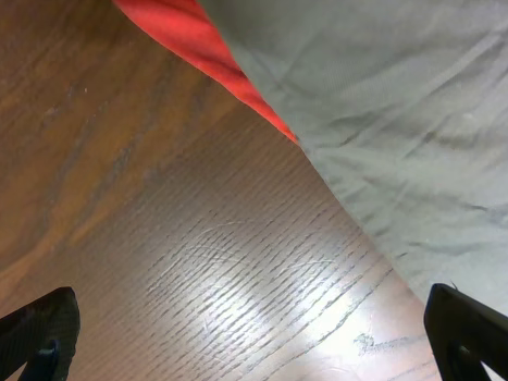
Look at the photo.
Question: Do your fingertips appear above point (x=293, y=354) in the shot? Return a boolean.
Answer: true

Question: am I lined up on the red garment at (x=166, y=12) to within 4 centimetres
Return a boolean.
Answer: false

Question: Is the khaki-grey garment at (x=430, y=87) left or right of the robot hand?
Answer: right

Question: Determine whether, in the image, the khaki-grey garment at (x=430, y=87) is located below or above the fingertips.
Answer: above

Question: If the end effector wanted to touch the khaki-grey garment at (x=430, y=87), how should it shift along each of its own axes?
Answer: 9.9 centimetres to the right / 4.0 centimetres up / 12.7 centimetres forward

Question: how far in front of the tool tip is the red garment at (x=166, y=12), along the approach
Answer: 13.1 centimetres

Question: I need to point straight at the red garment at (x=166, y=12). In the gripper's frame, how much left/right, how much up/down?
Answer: 4.3 centimetres to the left / 7.7 centimetres up

